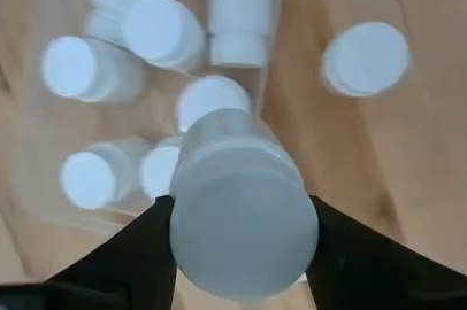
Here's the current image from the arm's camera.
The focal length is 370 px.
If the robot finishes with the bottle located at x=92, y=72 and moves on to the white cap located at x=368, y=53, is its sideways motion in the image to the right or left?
right
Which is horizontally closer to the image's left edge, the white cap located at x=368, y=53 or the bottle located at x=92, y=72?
the bottle
